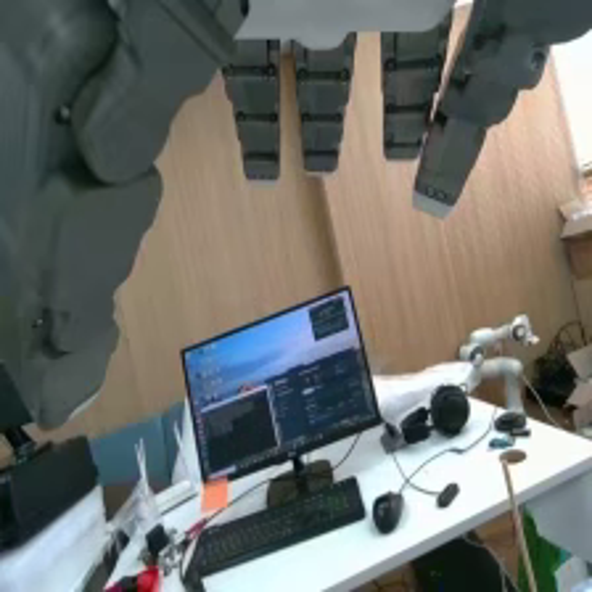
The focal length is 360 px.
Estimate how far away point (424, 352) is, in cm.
270.5
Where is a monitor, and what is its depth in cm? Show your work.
Location: (286, 384)
Edge pixels: (193, 420), (366, 355)
Size in the image = sqrt((366 - 193)^2 + (420 - 355)^2) = 185 px
True size ≈ 53.5 cm
Distance = focal length * true size / size in the image = 360 * 53.5 / 185 = 104.1 cm
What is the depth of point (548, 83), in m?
3.106
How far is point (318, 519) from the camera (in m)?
0.867
